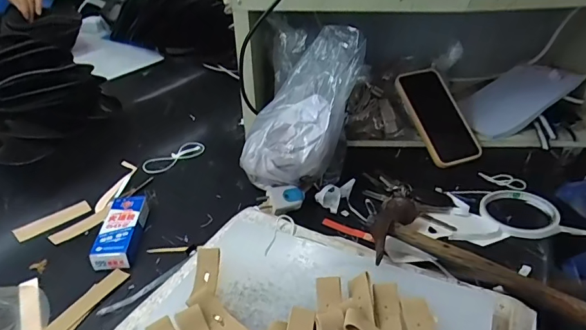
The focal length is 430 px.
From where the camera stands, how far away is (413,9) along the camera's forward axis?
1.852ft

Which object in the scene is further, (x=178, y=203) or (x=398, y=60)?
(x=398, y=60)

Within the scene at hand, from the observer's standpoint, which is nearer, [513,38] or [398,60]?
[513,38]

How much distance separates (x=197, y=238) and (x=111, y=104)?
11.77 inches

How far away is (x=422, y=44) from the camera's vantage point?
27.90 inches

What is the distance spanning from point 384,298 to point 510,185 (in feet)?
1.017

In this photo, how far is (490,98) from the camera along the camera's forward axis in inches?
29.72

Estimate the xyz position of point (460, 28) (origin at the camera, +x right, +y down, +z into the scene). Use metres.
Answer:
(0.246, -0.201, 0.636)

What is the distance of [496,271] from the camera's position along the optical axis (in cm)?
42.1

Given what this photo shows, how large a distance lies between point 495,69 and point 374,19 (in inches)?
12.22

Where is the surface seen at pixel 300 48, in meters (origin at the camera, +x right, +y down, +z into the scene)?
(0.011, -0.166, 0.620)

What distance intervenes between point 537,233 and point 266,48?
0.468 meters

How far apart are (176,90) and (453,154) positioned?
0.498 m

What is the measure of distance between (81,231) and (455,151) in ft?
1.982

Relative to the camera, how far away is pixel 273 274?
400 millimetres

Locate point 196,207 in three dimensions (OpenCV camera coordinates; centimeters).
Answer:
(-12.8, 5.6, 57.6)

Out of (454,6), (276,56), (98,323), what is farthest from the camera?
(276,56)

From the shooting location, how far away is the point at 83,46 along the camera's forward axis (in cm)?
102.4

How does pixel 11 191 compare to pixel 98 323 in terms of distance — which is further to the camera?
pixel 11 191

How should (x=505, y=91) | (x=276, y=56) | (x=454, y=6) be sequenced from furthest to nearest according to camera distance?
(x=505, y=91) > (x=276, y=56) > (x=454, y=6)

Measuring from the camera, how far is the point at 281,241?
434 millimetres

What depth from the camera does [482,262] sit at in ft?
1.397

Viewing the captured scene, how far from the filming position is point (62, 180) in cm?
58.2
